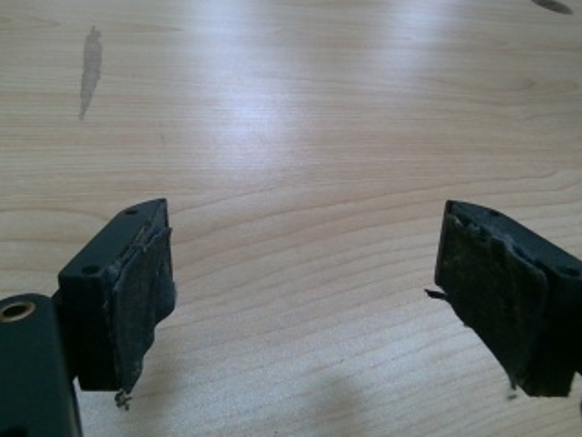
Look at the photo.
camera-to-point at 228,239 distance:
147 millimetres
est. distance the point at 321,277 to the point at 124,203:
79 millimetres
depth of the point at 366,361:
127 millimetres
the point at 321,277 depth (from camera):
145 millimetres
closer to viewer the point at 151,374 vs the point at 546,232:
the point at 151,374
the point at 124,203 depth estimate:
147 millimetres
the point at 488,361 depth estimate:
137 millimetres
